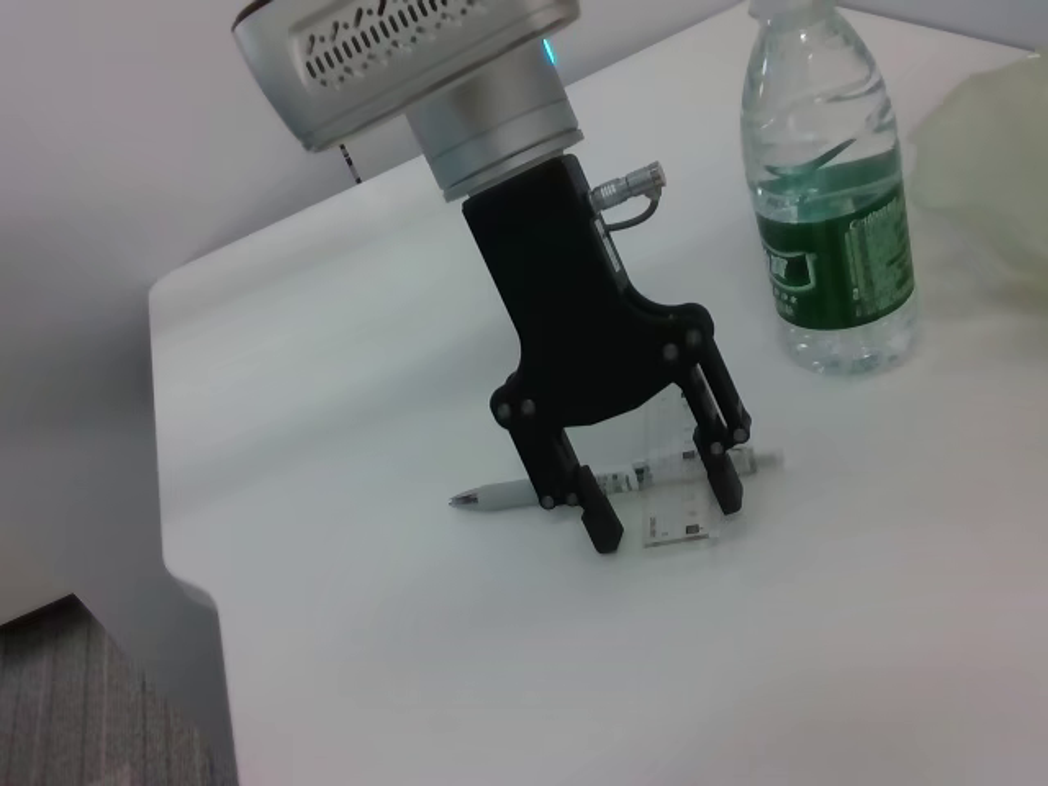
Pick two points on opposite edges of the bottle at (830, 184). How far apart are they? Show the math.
Real size ≈ 5.8 cm
Endpoints: (751, 193), (902, 177)
Size in pixels = √((902 - 751)² + (193 - 177)²) = 152 px
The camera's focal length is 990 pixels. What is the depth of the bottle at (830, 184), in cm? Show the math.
Depth = focal length · real size / size in pixels = 990 · 5.8 / 152 = 37.8 cm
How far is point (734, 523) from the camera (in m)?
0.39
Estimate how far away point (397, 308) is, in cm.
63.6
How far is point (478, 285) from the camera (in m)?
0.62
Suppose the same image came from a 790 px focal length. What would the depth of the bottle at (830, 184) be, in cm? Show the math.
Depth = focal length · real size / size in pixels = 790 · 5.8 / 152 = 30.1 cm
